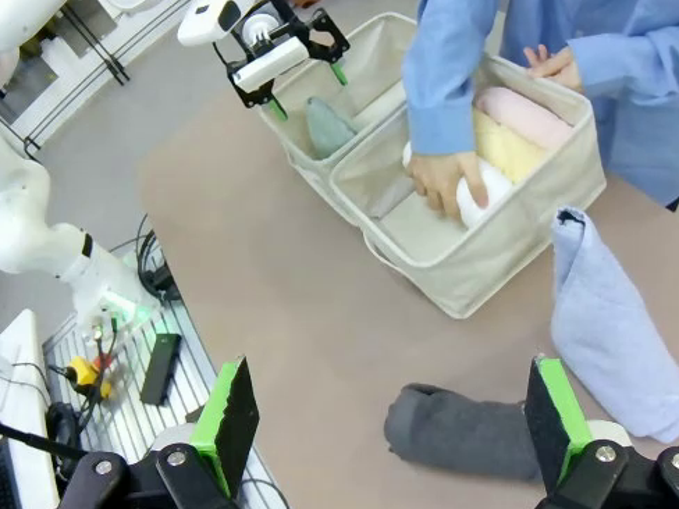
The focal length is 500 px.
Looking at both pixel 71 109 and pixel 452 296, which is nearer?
pixel 452 296

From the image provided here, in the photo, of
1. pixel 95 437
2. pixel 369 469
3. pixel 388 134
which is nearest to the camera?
pixel 369 469

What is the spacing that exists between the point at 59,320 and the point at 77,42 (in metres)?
2.42

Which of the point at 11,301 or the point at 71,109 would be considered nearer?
the point at 11,301

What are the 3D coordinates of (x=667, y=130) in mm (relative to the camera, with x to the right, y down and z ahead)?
(440, -166, 565)

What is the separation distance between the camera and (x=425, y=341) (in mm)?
610

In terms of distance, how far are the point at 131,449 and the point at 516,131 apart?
0.89 m

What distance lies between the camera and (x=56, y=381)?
1.07m

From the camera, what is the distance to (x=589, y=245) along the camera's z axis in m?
0.39

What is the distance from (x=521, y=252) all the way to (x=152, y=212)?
29.33 inches

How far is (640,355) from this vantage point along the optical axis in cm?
40.7

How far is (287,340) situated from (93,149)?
3.28 m

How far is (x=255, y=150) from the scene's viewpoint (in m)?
0.95

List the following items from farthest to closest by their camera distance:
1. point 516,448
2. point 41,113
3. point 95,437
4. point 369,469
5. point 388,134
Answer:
1. point 41,113
2. point 95,437
3. point 388,134
4. point 369,469
5. point 516,448

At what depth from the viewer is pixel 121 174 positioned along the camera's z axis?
292.6 cm

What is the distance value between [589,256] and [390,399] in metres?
0.30

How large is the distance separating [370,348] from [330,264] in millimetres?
151

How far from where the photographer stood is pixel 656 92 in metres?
0.46

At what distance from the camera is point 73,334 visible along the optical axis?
1122mm

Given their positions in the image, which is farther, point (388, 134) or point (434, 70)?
point (388, 134)

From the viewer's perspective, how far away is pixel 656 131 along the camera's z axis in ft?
1.88

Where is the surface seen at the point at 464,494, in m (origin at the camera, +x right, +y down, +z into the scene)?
(0.130, 0.262, 0.495)

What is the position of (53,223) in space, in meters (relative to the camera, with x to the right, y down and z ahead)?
(-1.951, -0.193, 3.058)
